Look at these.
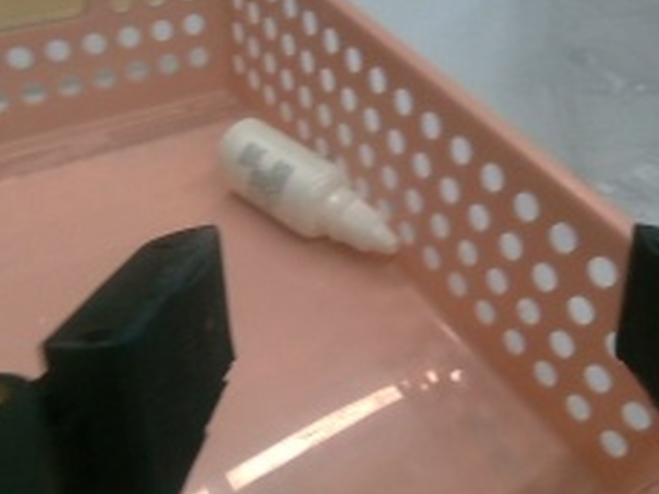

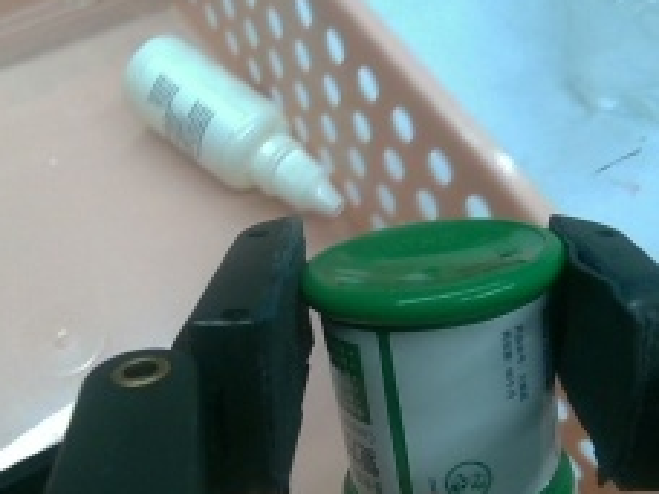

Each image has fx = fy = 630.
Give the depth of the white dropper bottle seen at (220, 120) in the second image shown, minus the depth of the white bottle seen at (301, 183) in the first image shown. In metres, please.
-0.042 metres.
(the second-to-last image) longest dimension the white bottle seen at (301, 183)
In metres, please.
0.083 metres.
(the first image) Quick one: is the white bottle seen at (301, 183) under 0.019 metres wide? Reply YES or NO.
NO.
